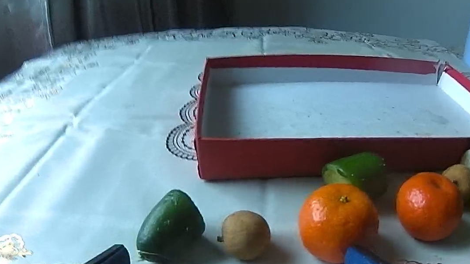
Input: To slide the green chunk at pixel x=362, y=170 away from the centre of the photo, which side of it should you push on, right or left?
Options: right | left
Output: left
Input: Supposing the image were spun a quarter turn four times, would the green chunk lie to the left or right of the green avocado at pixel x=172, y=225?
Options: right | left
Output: right
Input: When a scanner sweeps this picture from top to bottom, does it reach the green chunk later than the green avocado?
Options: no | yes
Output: no
